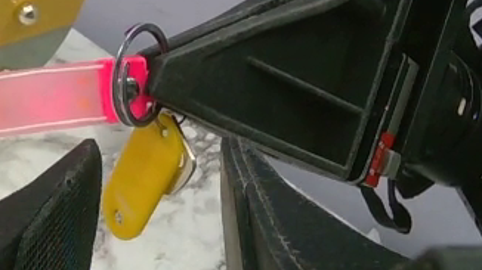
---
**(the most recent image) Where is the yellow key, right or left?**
Left.

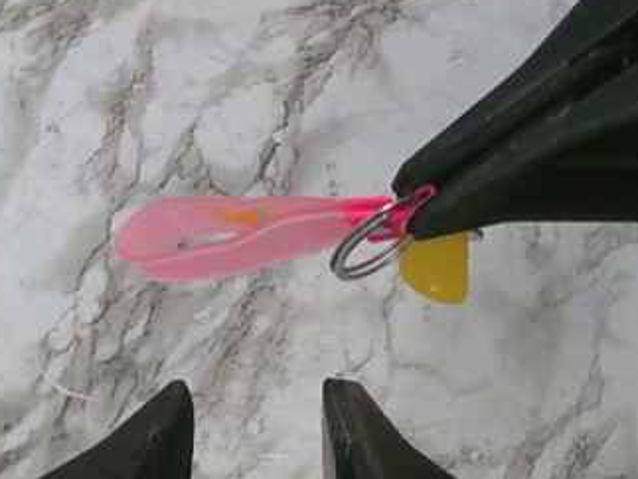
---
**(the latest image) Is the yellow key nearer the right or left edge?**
Right.

